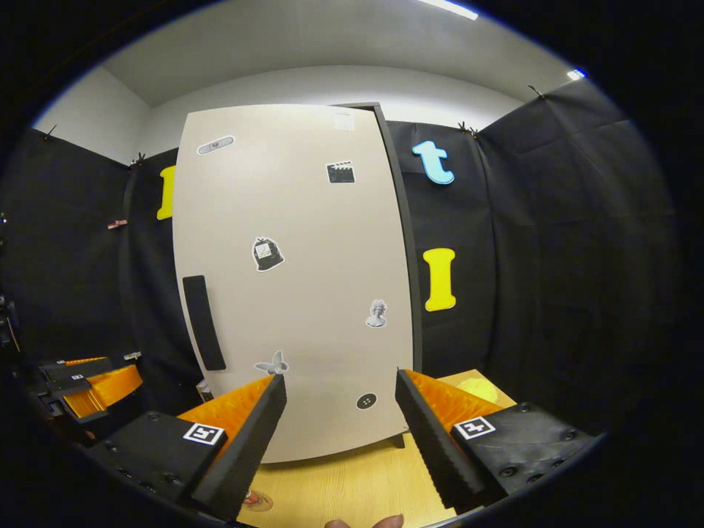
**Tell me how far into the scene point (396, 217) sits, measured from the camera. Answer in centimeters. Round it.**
Point (396, 217) sits about 38cm away.

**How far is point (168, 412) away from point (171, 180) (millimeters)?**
About 1155mm, straight-line.

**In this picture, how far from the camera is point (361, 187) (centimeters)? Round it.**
It's roughly 36cm from the lens.

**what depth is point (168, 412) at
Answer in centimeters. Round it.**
Point (168, 412) sits about 59cm away.

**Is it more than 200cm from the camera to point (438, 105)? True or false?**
false

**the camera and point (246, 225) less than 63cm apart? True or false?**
true

